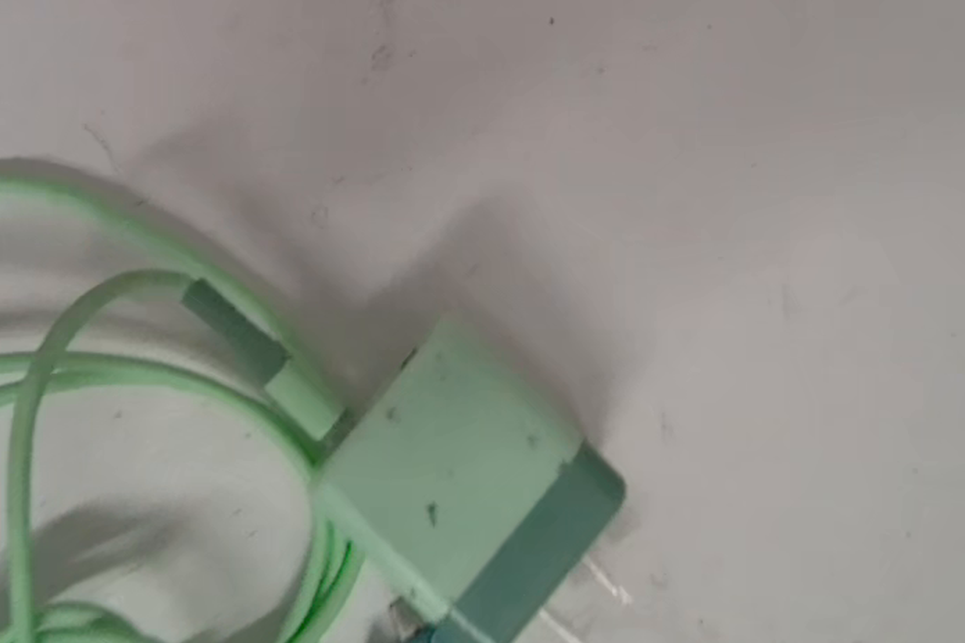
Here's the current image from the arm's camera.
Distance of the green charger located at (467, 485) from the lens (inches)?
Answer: 6.5 inches
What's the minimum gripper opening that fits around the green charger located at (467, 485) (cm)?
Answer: 4.5 centimeters
